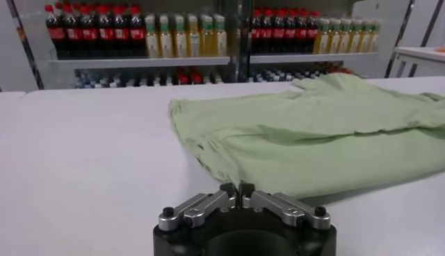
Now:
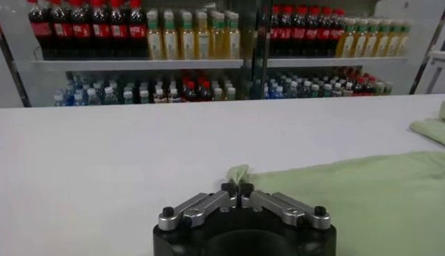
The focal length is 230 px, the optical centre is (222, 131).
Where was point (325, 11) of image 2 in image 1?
[302, 13]
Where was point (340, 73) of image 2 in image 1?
[320, 68]
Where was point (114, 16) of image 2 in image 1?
[117, 21]
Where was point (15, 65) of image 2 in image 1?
[36, 64]
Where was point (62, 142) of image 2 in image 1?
[88, 107]
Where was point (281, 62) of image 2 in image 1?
[263, 59]
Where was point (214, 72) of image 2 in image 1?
[206, 68]
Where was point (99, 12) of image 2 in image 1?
[105, 18]
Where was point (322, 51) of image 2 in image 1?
[300, 49]
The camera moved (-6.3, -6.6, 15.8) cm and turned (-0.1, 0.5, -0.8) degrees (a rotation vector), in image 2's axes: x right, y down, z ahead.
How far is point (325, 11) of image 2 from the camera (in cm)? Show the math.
In image 1: (302, 13)
Lens distortion: small
Without the rotation = (302, 13) rotated by (0.1, -0.5, 0.8) degrees = (301, 14)
Parallax in x = 301 - 325 = -24 px
Pixels from centre = 301 - 222 = 79 px
Depth = (focal length * move right - pixels from centre * move ahead) / parallax = (230 * (-6.3) - 79 * 15.8) / (-24) = (-1449 - 1248.2) / (-24) = -2697.2 / (-24) = 112.4 cm
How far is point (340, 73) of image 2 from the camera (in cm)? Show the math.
In image 1: (320, 68)
Lens distortion: small
Without the rotation = (320, 68) rotated by (0.1, -0.5, 0.8) degrees = (319, 69)
Parallax in x = 319 - 340 = -21 px
Pixels from centre = 319 - 222 = 97 px
Depth = (focal length * move right - pixels from centre * move ahead) / parallax = (230 * (-6.3) - 97 * 15.8) / (-21) = (-1449 - 1532.6) / (-21) = -2981.6 / (-21) = 142.0 cm
